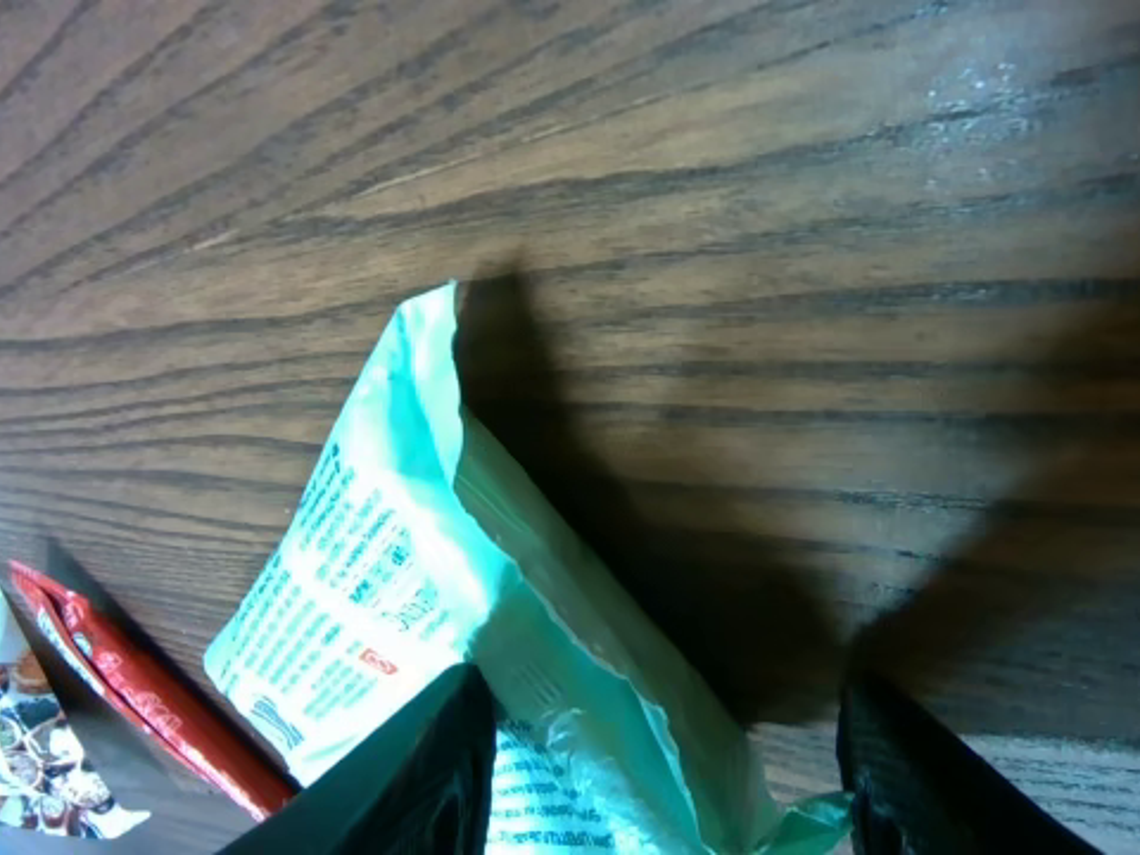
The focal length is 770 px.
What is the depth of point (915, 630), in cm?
8.7
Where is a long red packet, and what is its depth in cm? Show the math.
Position in the image: (119, 668)
Edge pixels: (122, 713), (163, 667)
Size in the image = √((163 − 122)² + (713 − 667)²) = 62 px
True size ≈ 1.7 cm
Distance = focal length × true size ÷ size in the image = 770 × 1.7 ÷ 62 = 21.1 cm
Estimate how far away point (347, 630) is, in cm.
11.1
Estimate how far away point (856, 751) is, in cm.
8.8
